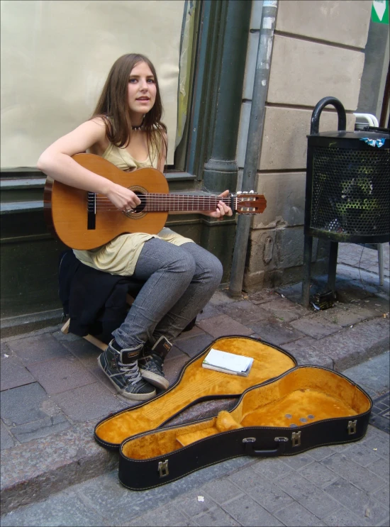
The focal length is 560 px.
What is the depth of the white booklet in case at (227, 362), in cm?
300.0
